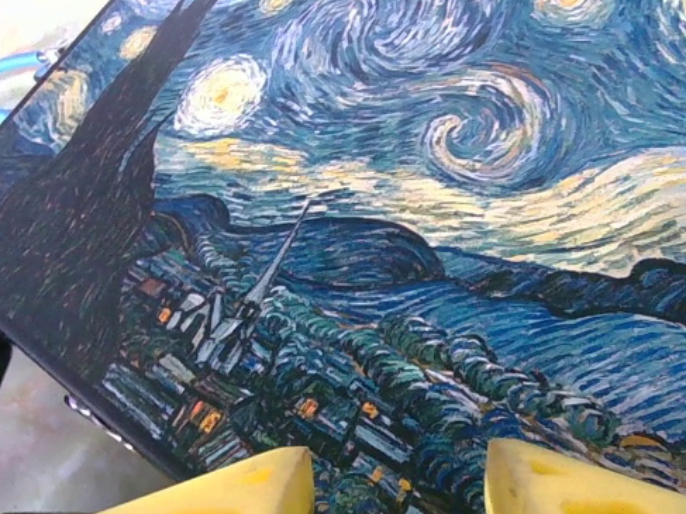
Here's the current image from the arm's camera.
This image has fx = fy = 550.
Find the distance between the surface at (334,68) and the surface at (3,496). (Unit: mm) 226 mm
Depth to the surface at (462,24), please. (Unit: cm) 14.3 cm
